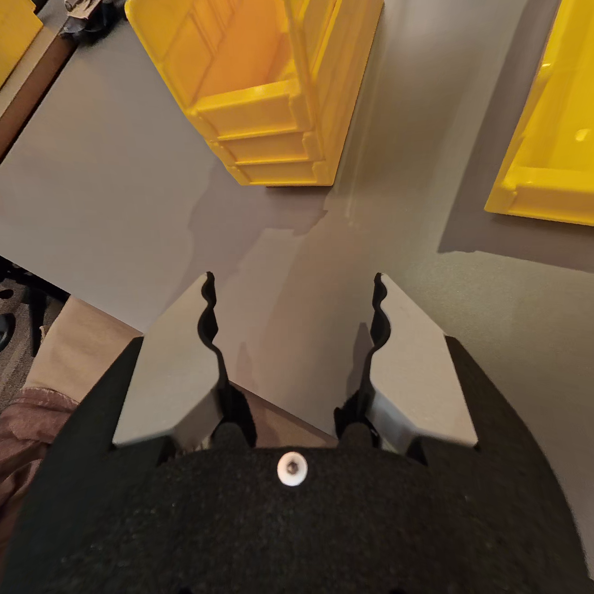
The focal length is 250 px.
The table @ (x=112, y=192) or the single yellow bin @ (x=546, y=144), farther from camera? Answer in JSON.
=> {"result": "table"}
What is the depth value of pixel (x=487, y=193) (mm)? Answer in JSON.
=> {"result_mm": 196}
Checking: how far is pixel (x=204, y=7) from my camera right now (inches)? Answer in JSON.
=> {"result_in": 7.1}
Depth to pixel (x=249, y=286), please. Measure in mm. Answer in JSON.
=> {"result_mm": 247}
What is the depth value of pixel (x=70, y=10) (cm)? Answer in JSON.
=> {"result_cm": 57.5}
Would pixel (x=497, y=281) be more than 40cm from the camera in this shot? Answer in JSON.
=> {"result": false}
